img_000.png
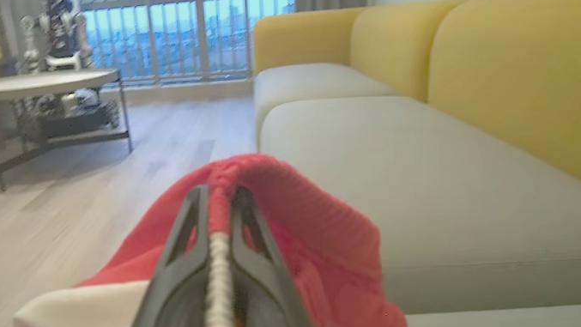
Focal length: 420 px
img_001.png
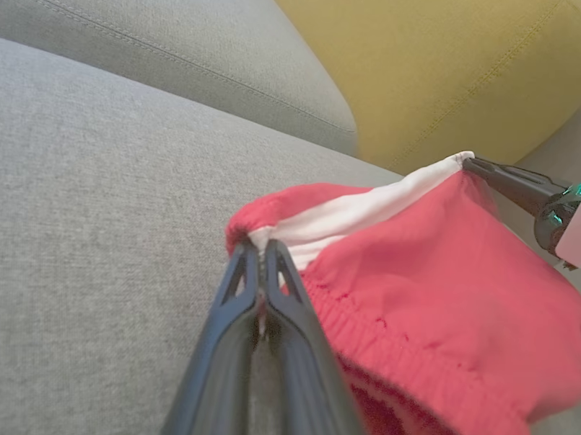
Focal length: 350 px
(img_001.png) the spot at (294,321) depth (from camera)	8 centimetres
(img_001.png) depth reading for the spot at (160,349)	11 centimetres
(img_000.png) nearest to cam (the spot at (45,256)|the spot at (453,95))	The spot at (45,256)
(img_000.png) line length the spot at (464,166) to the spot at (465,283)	33 centimetres
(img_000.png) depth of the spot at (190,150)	229 centimetres
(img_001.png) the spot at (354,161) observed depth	36 centimetres
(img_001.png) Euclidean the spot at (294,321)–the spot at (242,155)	16 centimetres
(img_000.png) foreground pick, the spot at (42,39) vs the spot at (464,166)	The spot at (464,166)
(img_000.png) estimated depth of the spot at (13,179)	191 centimetres
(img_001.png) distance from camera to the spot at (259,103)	46 centimetres
